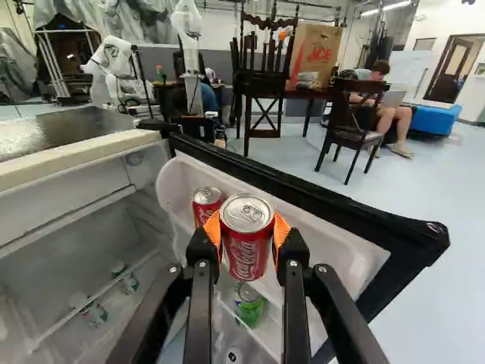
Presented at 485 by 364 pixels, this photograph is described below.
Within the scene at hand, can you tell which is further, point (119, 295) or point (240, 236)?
point (119, 295)

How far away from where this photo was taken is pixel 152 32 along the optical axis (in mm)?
3240

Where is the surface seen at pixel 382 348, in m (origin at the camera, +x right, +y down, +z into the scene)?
(0.539, 0.650, 0.714)

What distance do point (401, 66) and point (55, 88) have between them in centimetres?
947.3

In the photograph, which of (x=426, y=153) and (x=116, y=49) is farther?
(x=426, y=153)

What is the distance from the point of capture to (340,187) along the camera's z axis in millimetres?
1767

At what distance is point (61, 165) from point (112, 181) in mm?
158

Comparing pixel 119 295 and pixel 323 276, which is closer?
pixel 323 276

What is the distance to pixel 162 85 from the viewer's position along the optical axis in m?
2.42

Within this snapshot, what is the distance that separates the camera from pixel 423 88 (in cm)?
535.8

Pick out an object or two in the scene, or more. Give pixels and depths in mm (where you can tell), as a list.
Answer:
- door [333, 216]
- green can [248, 304]: 359 mm

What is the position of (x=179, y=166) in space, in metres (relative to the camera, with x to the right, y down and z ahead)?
(-0.149, -0.048, 0.380)

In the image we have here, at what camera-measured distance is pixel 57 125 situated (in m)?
0.39

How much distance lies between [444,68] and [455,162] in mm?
4638

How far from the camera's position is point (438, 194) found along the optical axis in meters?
1.76

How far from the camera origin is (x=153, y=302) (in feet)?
0.33

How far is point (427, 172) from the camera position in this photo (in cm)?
217.6

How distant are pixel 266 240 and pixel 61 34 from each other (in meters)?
5.80
